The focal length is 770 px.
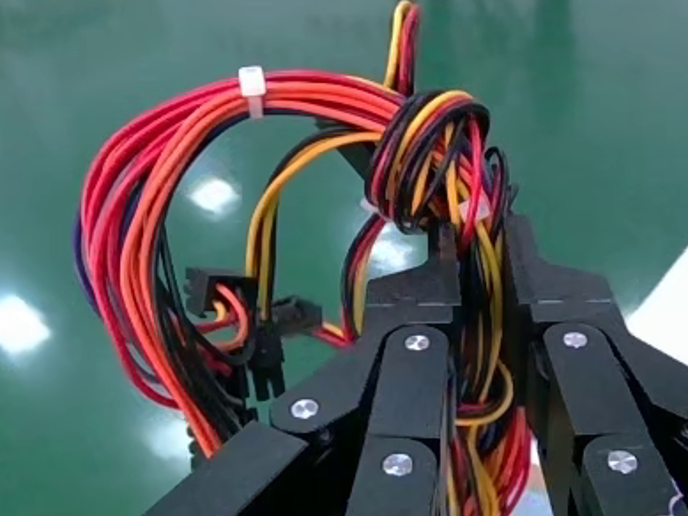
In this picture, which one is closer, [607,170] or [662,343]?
[662,343]

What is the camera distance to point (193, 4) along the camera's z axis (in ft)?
15.145

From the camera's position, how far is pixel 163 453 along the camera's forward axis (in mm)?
2029

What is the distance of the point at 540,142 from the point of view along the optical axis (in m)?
2.774

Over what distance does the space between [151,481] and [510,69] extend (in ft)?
7.363

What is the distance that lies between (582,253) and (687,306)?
3.944 ft

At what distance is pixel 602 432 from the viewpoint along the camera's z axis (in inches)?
3.79

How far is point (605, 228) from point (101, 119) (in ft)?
7.638

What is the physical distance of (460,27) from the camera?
12.269 feet

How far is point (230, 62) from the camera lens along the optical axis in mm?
3914

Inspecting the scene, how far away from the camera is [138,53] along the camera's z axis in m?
4.135

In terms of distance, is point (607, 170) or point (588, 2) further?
point (588, 2)

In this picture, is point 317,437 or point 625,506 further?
point 317,437

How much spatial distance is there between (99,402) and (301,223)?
2.820 feet

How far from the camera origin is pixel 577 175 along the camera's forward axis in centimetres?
254.8

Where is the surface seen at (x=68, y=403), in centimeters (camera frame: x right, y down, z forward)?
(-73.8, 39.4, 219.2)

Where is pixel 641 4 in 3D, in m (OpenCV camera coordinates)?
(1.490, -1.273, 3.674)
